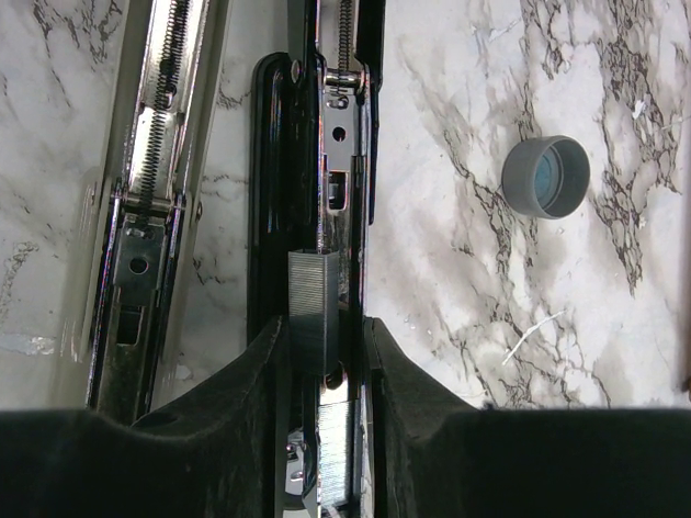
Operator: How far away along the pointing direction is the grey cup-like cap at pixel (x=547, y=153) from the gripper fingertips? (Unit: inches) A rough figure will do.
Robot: The grey cup-like cap at pixel (x=547, y=153): 3 inches.
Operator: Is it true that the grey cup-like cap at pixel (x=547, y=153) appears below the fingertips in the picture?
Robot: No.
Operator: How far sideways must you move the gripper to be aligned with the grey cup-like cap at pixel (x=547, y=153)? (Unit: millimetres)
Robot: My estimate is 89 millimetres right.
